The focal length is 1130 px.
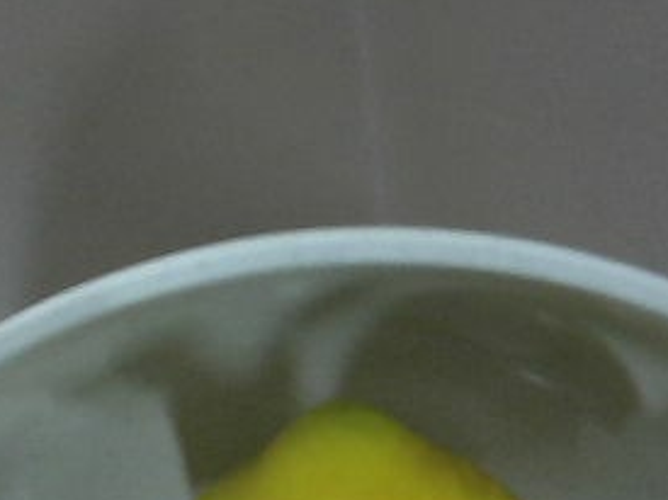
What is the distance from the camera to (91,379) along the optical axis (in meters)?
0.164

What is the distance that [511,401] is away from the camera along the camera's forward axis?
7.02 inches

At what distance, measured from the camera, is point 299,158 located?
17.4 centimetres

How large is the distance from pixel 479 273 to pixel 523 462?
2.04 inches

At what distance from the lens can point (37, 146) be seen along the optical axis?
173mm

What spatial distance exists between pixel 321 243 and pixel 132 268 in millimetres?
45

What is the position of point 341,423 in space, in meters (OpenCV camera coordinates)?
(0.001, 0.024, 0.153)

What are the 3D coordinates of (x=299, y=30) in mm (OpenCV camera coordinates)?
(-5, -33, 171)

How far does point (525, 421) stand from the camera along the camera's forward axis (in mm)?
179

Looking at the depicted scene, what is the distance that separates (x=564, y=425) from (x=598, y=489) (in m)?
0.012

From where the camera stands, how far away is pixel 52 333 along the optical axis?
13.5 centimetres

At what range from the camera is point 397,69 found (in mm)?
173

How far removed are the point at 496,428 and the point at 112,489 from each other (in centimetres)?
6.1

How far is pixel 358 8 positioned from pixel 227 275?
5.1 cm

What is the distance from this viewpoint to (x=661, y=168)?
0.580 ft

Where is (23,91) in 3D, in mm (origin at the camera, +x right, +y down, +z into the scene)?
(-48, -24, 171)

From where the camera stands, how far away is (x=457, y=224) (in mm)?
177

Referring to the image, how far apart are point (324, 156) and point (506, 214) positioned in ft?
0.097
